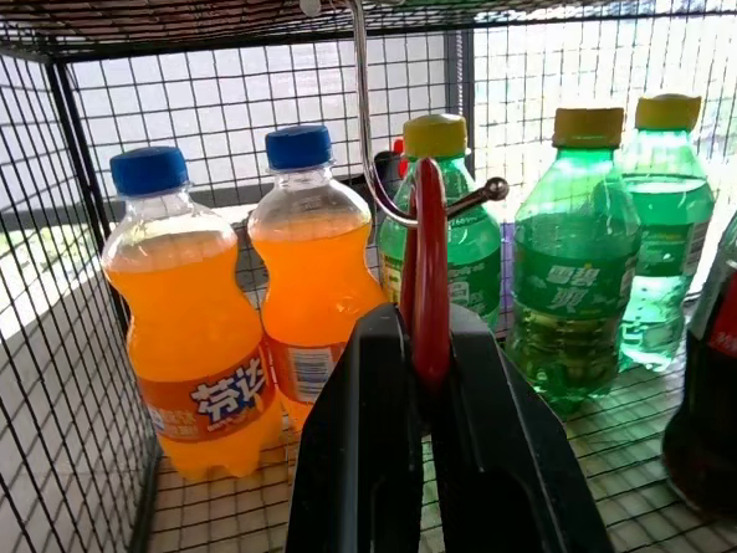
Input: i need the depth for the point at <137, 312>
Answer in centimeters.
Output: 22.2 cm
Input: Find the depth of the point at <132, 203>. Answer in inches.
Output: 8.3 in
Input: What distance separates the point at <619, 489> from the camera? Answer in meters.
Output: 0.229 m
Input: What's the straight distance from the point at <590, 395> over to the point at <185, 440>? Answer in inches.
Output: 8.8 in
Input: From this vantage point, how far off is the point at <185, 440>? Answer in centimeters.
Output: 23.8 cm
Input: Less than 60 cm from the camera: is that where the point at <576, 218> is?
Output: yes
